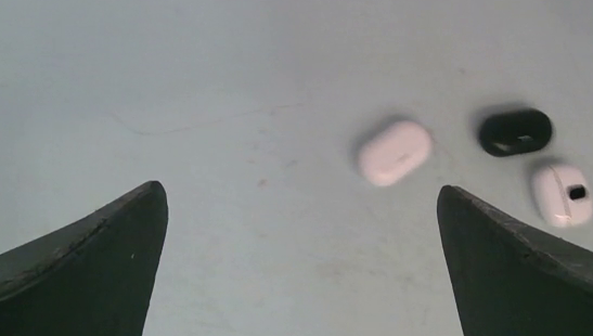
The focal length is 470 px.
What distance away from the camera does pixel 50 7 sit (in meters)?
0.411

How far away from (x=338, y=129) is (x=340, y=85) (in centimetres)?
4.1

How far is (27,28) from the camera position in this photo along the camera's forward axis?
406 millimetres

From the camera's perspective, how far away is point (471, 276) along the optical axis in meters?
0.123

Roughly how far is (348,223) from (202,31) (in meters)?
0.214

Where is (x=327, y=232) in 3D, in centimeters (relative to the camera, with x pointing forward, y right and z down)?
(39.1, 2.6, 5.3)

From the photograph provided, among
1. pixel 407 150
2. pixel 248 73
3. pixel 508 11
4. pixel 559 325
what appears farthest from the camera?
pixel 508 11

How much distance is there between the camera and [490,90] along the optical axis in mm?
422

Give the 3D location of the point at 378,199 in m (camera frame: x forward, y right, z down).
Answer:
(0.399, 0.070, 0.027)

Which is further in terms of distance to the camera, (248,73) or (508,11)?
(508,11)

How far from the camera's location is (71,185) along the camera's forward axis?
15.18 inches

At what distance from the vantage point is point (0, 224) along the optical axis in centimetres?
37.7

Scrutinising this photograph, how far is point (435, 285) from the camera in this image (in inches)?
15.31

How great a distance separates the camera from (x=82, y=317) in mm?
105

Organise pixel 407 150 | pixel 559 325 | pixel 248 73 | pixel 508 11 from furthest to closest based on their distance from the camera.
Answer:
pixel 508 11, pixel 248 73, pixel 407 150, pixel 559 325

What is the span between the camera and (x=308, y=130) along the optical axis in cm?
40.5

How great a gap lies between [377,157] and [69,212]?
254 mm

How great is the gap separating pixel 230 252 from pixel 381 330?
0.137 metres

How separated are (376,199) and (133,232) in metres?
0.288

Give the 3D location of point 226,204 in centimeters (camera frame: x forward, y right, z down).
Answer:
(39.0, -5.8, 3.0)

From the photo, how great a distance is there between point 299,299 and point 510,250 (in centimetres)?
29.8

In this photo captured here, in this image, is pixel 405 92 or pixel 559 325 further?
pixel 405 92

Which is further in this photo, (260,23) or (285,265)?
(260,23)
